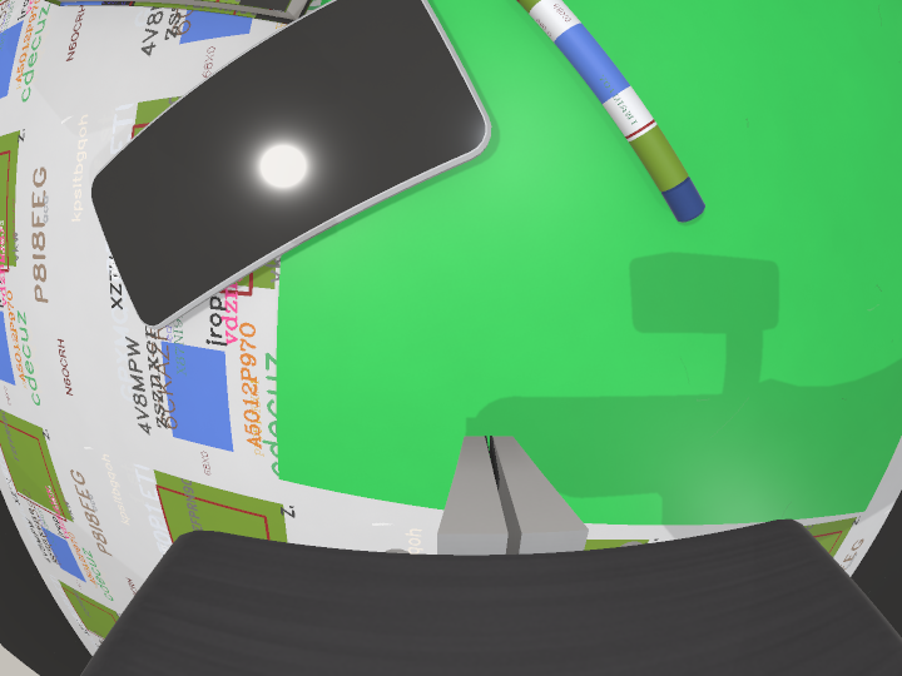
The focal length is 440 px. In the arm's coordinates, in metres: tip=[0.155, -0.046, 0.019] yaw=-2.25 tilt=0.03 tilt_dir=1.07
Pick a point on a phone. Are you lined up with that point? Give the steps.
Phone: at (285, 149)
Going straight down, the gripper lands at: (481, 377)
Offset right in the image ~ -0.068 m
Offset up in the image ~ 0.080 m
Image right, in the arm's axes = (cos(yaw), sin(yaw)) = (cos(-2.25), sin(-2.25)) = (-0.628, -0.778)
Image up, in the arm's axes = (-sin(yaw), cos(yaw)) = (0.778, -0.628)
Move = offset right * image right + offset up * image up = -0.068 * (-0.628, -0.778) + 0.080 * (0.778, -0.628) = (0.105, 0.003) m
New position = tip + move = (0.155, -0.046) + (0.105, 0.003) = (0.260, -0.043) m
Length of the move = sqrt(0.105**2 + 0.003**2) = 0.105 m
Lined up (within 0.02 m)? 0.105 >= 0.02, so no
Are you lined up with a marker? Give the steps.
Marker: at (619, 104)
Going straight down, the gripper lands at: (481, 377)
Offset right in the image ~ 0.041 m
Offset up in the image ~ 0.097 m
Image right, in the arm's axes = (cos(yaw), sin(yaw)) = (cos(-2.25), sin(-2.25)) = (-0.628, -0.778)
Image up, in the arm's axes = (-sin(yaw), cos(yaw)) = (0.778, -0.628)
Move = offset right * image right + offset up * image up = 0.041 * (-0.628, -0.778) + 0.097 * (0.778, -0.628) = (0.050, -0.093) m
New position = tip + move = (0.155, -0.046) + (0.050, -0.093) = (0.205, -0.139) m
Length of the move = sqrt(0.050**2 + (-0.093)**2) = 0.106 m
Lined up (within 0.02 m)? 0.106 >= 0.02, so no
